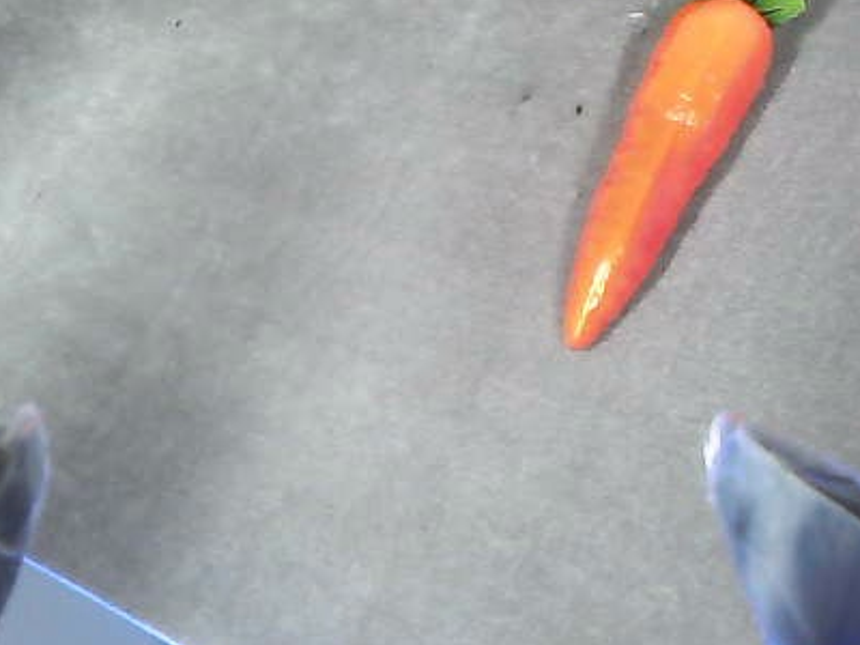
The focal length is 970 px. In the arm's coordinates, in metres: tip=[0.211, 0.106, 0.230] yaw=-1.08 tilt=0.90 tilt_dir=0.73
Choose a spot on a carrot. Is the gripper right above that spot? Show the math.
Carrot: pixel (669, 162)
Where the gripper would land: (568, 641)
Error right in the picture ≈ 0.053 m
Error up in the picture ≈ 0.155 m
Picture right, in the arm's axes = (cos(yaw), sin(yaw)) = (cos(-1.08), sin(-1.08)) = (0.471, -0.882)
Picture up, in the arm's axes = (-sin(yaw), cos(yaw)) = (0.882, 0.471)
Move = error right · picture right + error up · picture up = 0.053 · (0.471, -0.882) + 0.155 · (0.882, 0.471) = (0.162, 0.026) m
Goal = tip + move = (0.211, 0.106) + (0.162, 0.026) = (0.373, 0.132) m
Distance to move = √(0.162² + 0.026²) = 0.164 m
Lined up (within 0.02 m)? 0.164 ≥ 0.02, so no
